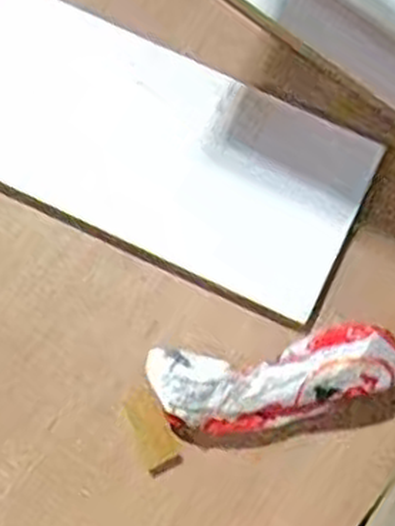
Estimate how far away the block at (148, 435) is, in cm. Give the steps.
Endpoints: (131, 392), (171, 467)
Real size ≈ 6.6 cm
Apparent size = √((171 − 131)² + (467 − 392)²) = 85 px
Focal length ≈ 830 px
Depth = focal length × real size / apparent size = 830 × 6.6 / 85 = 64.4 cm
